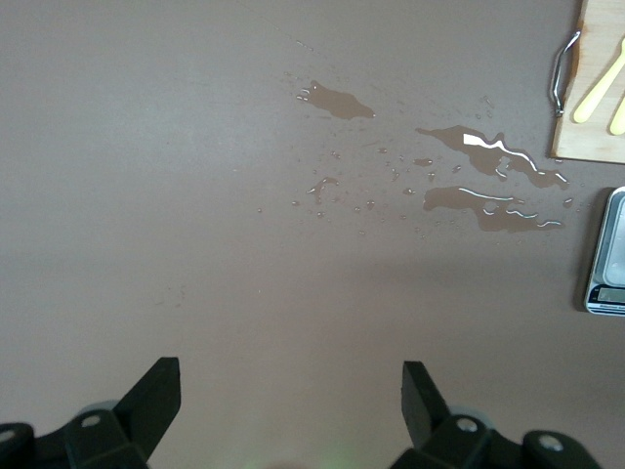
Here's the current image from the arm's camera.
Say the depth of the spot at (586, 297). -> Estimated at 0.597m.
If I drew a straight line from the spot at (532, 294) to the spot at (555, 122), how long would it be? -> I get 0.272m.
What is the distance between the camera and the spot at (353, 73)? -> Approximately 0.556m.
